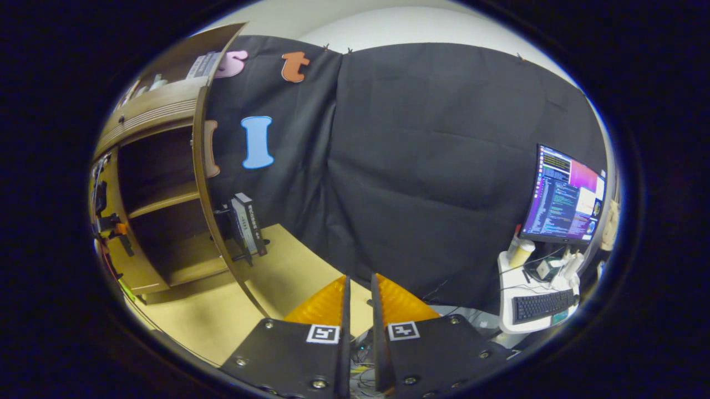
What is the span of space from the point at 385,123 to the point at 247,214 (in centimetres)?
74.9

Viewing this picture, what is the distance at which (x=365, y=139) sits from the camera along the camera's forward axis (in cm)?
85.7

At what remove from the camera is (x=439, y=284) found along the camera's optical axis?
2.752 ft

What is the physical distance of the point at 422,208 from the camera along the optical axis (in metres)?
0.760

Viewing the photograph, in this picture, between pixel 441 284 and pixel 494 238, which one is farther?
pixel 441 284

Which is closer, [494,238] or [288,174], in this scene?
[494,238]

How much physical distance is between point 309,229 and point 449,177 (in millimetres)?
912

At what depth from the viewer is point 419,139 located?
682 mm

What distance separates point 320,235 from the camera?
3.952 feet

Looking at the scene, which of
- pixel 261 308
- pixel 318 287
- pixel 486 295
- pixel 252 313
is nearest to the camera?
pixel 261 308

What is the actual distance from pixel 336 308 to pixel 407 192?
75.5 centimetres

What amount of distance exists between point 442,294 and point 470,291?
0.596 ft

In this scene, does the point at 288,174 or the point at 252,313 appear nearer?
the point at 252,313

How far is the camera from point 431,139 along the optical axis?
65.0 centimetres

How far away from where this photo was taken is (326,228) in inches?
48.32

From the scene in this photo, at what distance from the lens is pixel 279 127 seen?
79.3cm

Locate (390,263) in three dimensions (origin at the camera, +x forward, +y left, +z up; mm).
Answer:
(974, -203, -398)

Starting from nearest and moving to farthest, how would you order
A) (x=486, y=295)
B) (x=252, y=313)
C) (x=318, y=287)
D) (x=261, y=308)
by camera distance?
1. (x=261, y=308)
2. (x=252, y=313)
3. (x=318, y=287)
4. (x=486, y=295)

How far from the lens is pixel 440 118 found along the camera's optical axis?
1.956 ft

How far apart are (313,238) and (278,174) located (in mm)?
554

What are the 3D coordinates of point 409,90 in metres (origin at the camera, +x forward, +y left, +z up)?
(0.636, -0.247, 0.599)

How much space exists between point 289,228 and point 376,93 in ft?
3.298

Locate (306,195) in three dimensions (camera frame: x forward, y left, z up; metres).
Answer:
(1.044, 0.302, 0.054)
